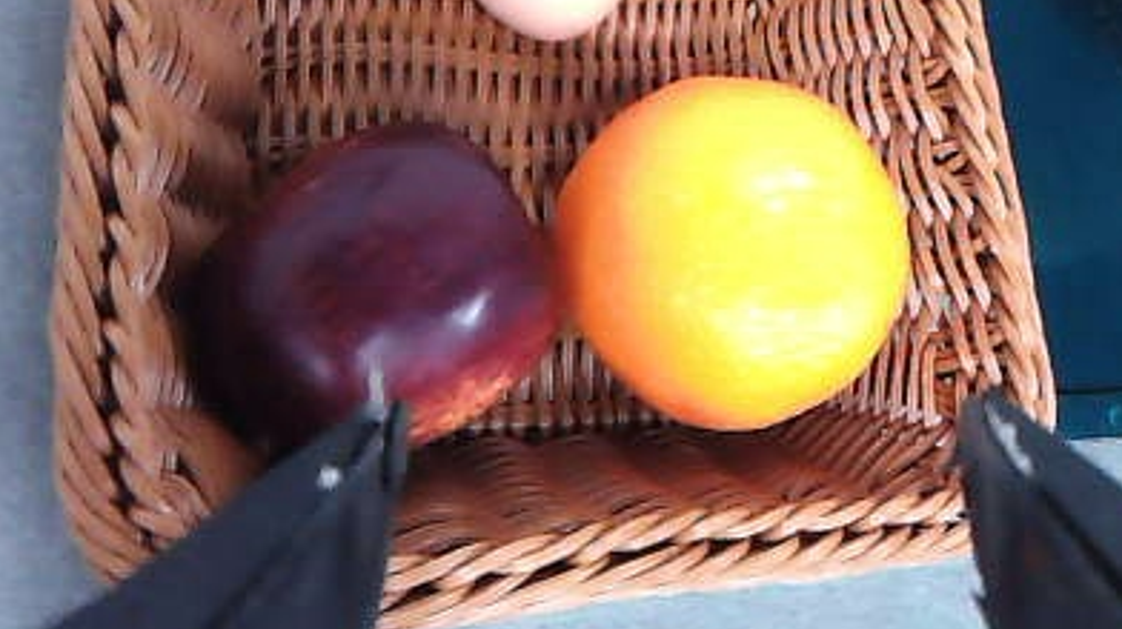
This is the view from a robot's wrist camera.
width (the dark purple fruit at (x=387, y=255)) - 6.6 cm
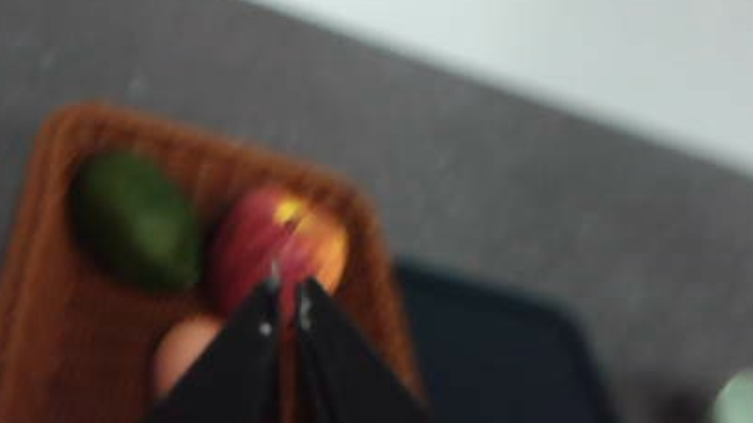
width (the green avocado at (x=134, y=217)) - 5.4 cm
